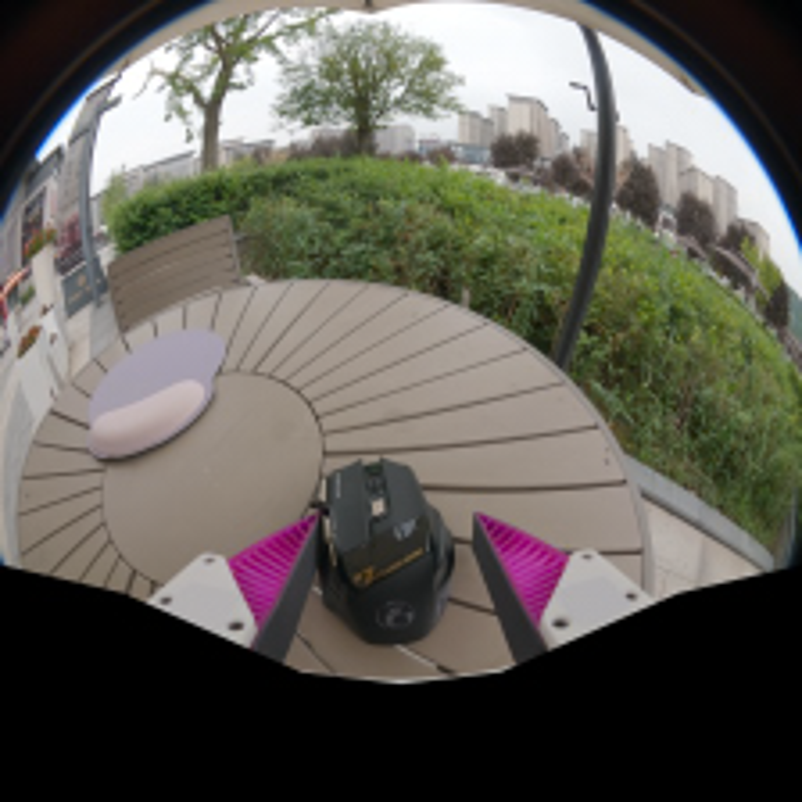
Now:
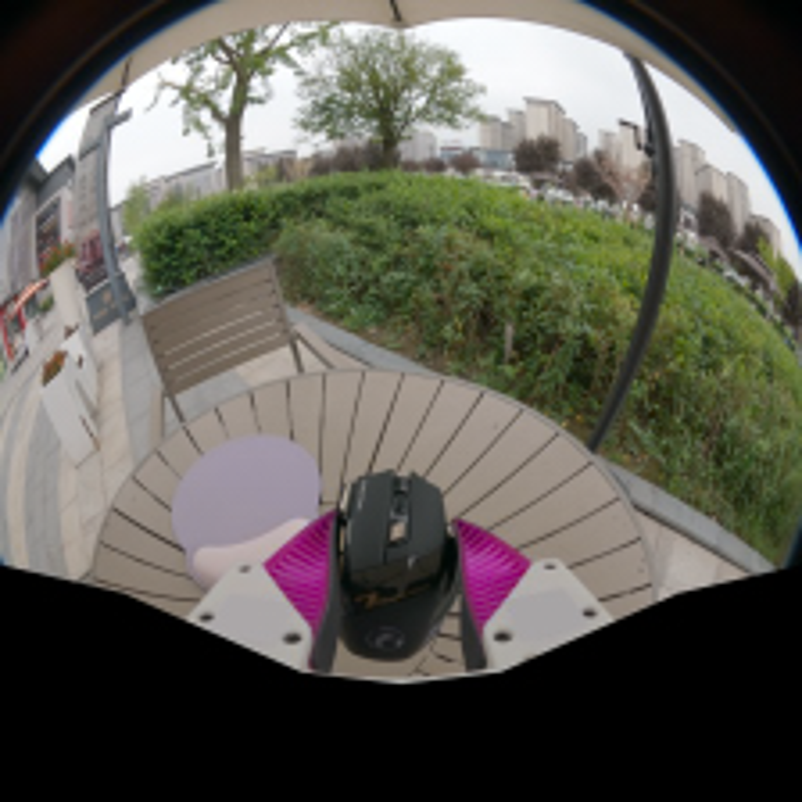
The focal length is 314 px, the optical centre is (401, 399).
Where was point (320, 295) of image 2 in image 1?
[283, 269]
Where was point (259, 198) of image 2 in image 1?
[230, 179]
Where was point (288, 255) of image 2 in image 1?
[254, 233]
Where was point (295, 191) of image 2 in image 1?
[266, 173]
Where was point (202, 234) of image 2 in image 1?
[173, 213]
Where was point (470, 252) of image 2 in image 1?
[429, 221]
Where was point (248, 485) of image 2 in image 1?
[160, 365]
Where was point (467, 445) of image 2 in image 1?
[382, 328]
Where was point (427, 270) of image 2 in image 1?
[387, 241]
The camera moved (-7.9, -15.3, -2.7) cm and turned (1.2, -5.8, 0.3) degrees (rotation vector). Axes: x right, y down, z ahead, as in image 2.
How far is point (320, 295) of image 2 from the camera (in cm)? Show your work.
In image 1: (283, 269)
Lens distortion: too large to triangulate
Depth by eye ≈ 242.5 cm
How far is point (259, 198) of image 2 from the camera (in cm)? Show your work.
In image 1: (230, 179)
Lens distortion: too large to triangulate
Depth by eye ≈ 263.0 cm
